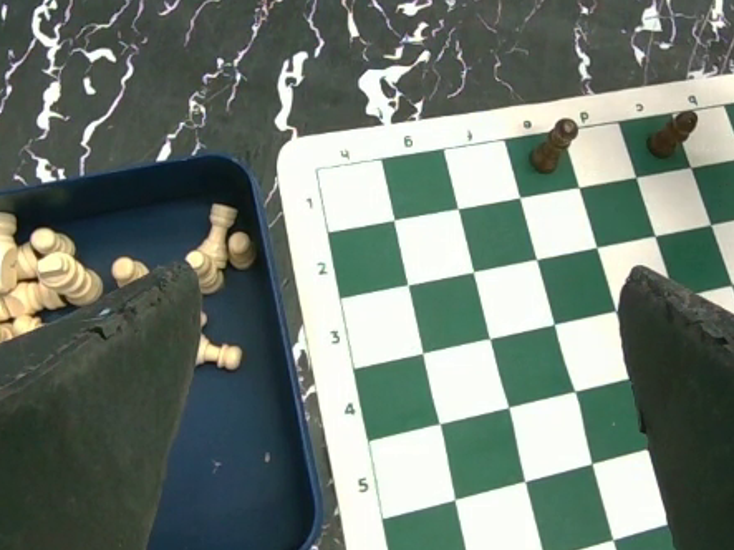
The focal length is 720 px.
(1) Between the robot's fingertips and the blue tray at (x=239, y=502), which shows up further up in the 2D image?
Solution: the robot's fingertips
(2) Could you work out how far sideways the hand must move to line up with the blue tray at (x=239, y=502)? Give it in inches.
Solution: left by 3.3 in
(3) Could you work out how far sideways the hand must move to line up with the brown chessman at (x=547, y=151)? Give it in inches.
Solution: right by 2.9 in
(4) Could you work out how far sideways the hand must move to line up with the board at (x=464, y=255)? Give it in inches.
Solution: right by 1.1 in
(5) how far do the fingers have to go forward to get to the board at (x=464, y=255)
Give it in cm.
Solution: 14.5 cm
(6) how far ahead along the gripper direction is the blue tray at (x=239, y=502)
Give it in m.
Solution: 0.023 m
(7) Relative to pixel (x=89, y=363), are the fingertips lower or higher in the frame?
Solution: higher
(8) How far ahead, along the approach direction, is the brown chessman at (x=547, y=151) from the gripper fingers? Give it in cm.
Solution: 19.2 cm
